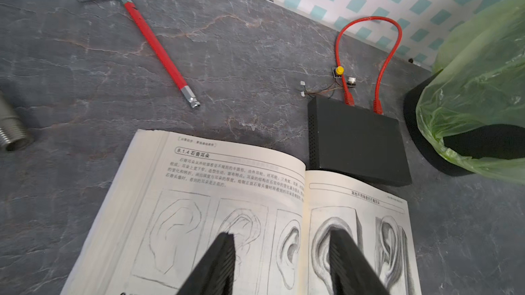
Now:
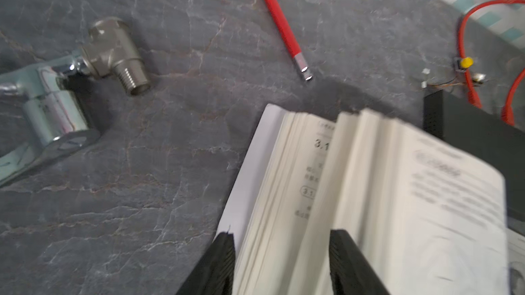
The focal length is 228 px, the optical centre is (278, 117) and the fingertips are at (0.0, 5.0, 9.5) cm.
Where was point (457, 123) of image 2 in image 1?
[329, 121]
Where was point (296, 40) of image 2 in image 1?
[182, 76]
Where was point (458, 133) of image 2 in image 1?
[330, 128]
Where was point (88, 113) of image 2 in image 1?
out of view
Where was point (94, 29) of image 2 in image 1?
out of view
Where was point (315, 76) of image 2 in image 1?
[204, 103]
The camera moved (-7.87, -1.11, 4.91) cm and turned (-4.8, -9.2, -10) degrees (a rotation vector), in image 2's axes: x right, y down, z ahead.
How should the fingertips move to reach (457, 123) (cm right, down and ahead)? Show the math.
Match in image 1: (329, 121)
Lens distortion: small
Corrected for the turn = (329, 121) rotated by (4.8, 9.2, 10) degrees = (369, 114)
Shift in x = 369 - 457 = -88 px
Pixels from centre = 369 - 278 = 91 px
Depth = (focal length × move right - pixels from centre × move ahead) / shift = (228 × (-7.87) - 91 × 4.91) / (-88) = (-1794.36 - 446.81) / (-88) = -2241.17 / (-88) = 25.5 cm
Right of the camera = (x - centre x) × depth / focal length = (457 - 278) × 25.5 / 228 = 20.0 cm
Down from the camera = (y - centre y) × depth / focal length = (123 - 117) × 25.5 / 228 = 0.7 cm
From the fingertips = (right, down, depth) - fingertips = (20.0, 0.7, 25.5) - (0.0, 5.0, 9.5) = (20.0, -4.3, 16.0) cm
Would the fingertips close on that exact spot? no
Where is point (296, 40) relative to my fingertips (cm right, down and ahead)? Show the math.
Match in image 1: (182, 76)
Lens distortion: small
Corrected for the turn = (182, 76) rotated by (4.8, 9.2, 10) degrees = (231, 46)
Shift in x = 231 - 296 = -65 px
Pixels from centre = 231 - 278 = -47 px
Depth = (focal length × move right - pixels from centre × move ahead) / shift = (228 × (-7.87) - (-47) × 4.91) / (-65) = (-1794.36 - (-230.77)) / (-65) = -1563.59 / (-65) = 24.1 cm
Right of the camera ≈ 1.8 cm
Down from the camera ≈ -7.6 cm
From the fingertips = (right, down, depth) - fingertips = (1.8, -7.6, 24.1) - (0.0, 5.0, 9.5) = (1.8, -12.6, 14.6) cm
Would the fingertips close on that exact spot? no
